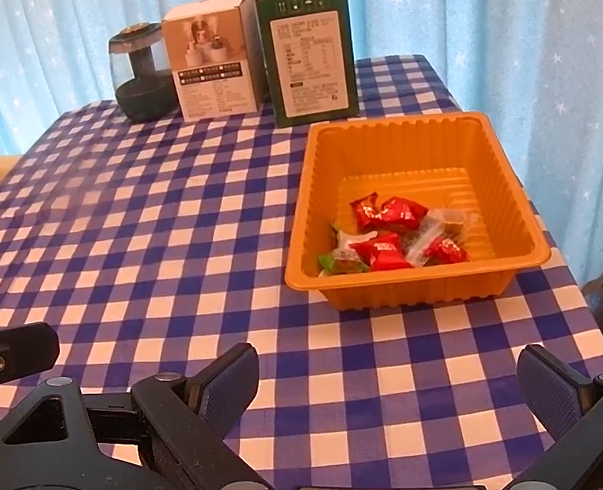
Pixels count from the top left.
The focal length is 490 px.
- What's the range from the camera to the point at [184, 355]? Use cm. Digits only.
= 43.8
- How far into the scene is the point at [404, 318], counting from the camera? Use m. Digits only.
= 0.424
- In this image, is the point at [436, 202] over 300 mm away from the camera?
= Yes.
